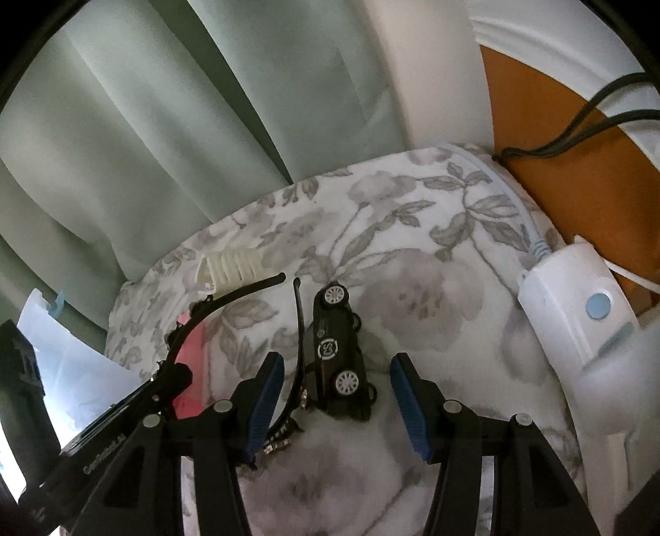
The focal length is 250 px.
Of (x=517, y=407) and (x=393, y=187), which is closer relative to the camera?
(x=517, y=407)

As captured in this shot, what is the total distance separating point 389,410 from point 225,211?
275 mm

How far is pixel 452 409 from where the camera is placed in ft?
0.233

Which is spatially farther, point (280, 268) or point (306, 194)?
point (306, 194)

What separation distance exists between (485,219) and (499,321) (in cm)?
7.8

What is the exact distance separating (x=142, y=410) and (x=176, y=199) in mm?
245

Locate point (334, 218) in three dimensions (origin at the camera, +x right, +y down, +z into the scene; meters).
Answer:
(0.000, -0.057, 0.216)

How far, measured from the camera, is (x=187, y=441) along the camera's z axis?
60 mm

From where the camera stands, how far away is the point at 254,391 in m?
0.086

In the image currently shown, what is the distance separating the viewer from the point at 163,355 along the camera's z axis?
0.725 feet

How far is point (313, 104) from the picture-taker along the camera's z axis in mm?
190

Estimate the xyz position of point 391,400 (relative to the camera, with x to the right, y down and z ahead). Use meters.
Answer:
(0.029, 0.059, 0.117)

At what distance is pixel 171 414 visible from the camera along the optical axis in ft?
0.451

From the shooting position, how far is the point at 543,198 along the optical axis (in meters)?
0.134

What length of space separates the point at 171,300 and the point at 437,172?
1.060ft

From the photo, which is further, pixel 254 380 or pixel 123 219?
pixel 123 219

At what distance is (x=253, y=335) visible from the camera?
0.593ft

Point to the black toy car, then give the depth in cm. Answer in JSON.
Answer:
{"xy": [340, 354], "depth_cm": 11.0}
